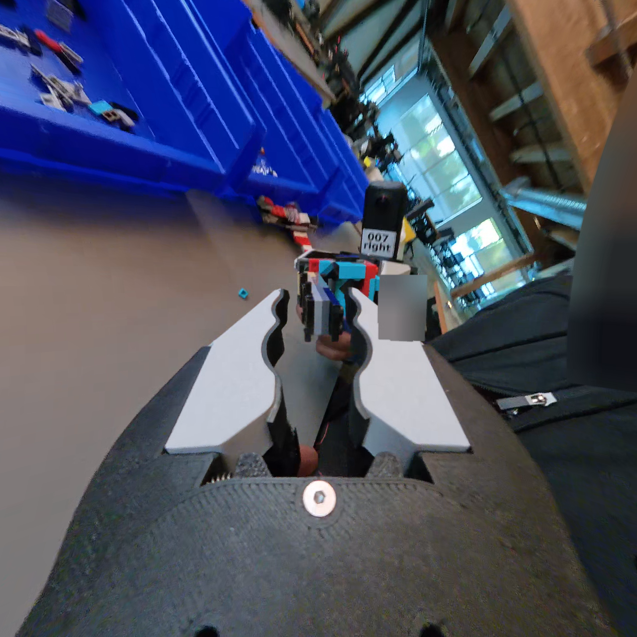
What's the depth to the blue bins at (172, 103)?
0.267 metres

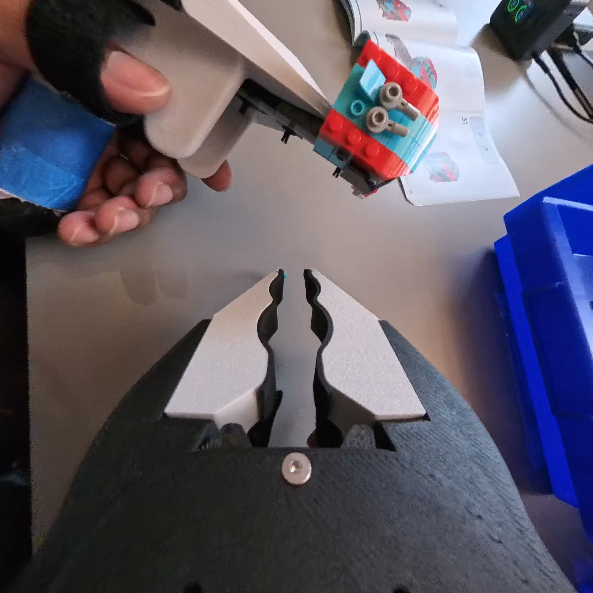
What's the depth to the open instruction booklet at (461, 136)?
0.251 metres

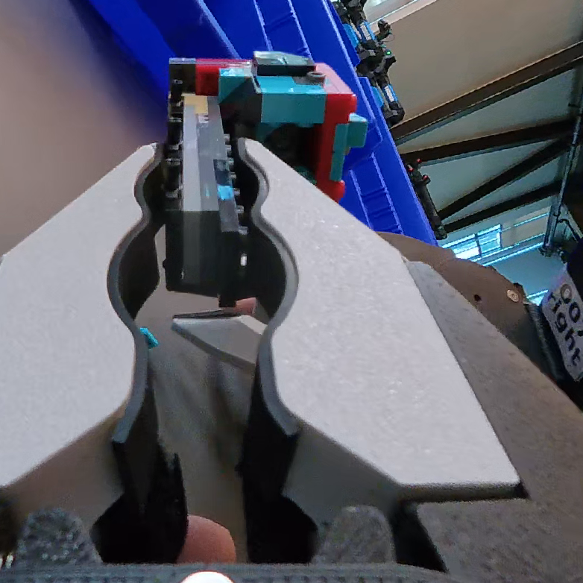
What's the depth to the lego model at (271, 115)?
0.147 metres

